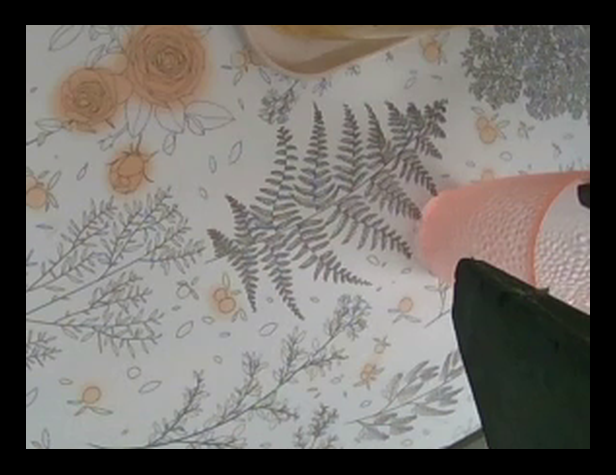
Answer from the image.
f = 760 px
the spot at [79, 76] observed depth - 0.340 meters
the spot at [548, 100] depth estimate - 0.469 meters
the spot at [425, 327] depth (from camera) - 0.444 meters
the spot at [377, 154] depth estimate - 0.418 meters
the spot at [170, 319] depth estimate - 0.374 meters
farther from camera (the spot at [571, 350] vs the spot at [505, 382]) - The spot at [505, 382]
